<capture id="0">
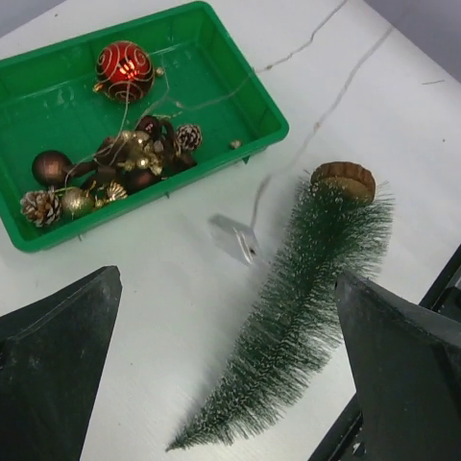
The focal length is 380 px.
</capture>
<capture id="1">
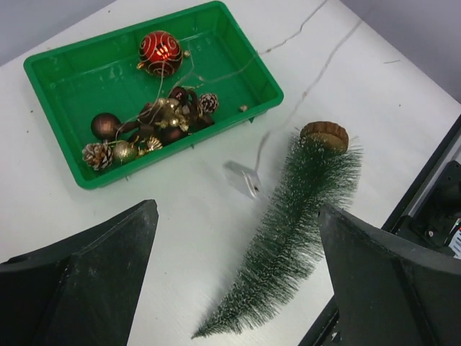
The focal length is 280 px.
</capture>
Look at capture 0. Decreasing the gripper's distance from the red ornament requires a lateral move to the left.
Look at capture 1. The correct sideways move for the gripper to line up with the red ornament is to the left.
